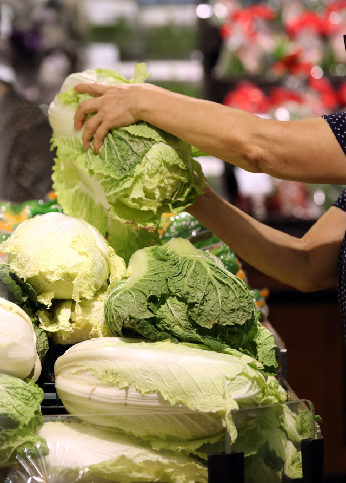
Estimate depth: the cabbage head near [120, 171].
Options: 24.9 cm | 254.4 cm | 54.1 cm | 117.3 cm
117.3 cm
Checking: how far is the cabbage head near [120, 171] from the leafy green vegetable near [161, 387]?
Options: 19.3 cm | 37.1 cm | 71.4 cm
37.1 cm
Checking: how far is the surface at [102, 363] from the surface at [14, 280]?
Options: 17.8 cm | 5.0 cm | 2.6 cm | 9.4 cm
17.8 cm
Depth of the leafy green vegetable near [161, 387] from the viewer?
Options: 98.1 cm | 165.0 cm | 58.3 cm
98.1 cm
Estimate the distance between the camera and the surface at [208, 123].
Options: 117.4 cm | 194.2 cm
117.4 cm
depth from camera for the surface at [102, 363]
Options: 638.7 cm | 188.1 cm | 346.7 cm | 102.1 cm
102.1 cm
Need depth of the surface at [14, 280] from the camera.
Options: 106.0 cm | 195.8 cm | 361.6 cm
106.0 cm
